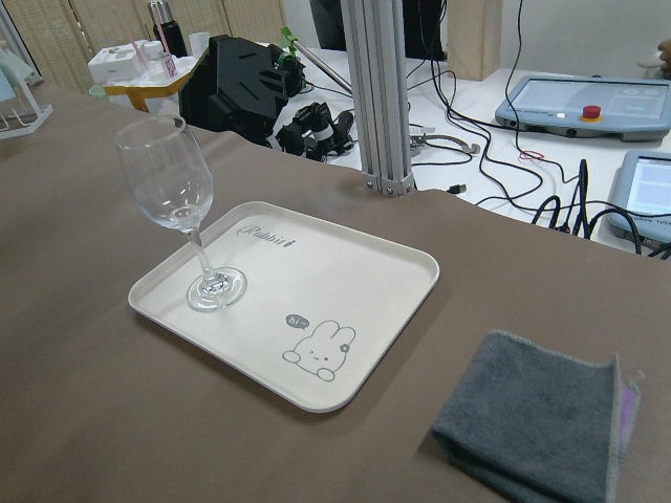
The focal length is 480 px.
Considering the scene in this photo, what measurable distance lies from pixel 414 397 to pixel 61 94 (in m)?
1.240

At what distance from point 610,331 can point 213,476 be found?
1.194 ft

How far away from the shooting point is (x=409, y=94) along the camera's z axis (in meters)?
1.163

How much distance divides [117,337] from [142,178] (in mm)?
193

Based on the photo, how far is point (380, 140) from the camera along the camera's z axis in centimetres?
60.9

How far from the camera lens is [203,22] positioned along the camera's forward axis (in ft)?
7.408

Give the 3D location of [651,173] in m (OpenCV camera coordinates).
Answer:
(0.477, -0.116, 0.732)

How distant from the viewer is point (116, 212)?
2.403 ft

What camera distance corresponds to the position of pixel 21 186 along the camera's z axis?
2.804 feet

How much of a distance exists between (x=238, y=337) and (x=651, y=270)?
0.421m

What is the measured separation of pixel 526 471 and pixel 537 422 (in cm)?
4.1

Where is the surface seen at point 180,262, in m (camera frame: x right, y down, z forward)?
(-0.194, 0.016, 0.603)

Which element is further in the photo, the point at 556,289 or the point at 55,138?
the point at 55,138

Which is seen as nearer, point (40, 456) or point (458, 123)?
point (40, 456)

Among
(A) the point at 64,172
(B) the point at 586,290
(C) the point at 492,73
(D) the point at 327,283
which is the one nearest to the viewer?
(B) the point at 586,290

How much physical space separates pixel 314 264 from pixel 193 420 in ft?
0.706

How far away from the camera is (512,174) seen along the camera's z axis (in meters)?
0.837

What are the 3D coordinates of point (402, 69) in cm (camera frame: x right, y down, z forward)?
(7.4, -20.5, 55.0)

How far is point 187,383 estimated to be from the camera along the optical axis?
463 millimetres

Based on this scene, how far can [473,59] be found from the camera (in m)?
1.142

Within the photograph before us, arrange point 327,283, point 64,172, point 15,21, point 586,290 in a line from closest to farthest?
point 586,290 < point 327,283 < point 64,172 < point 15,21

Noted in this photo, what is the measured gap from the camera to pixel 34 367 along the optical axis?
50.9cm

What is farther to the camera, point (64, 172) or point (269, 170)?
point (64, 172)
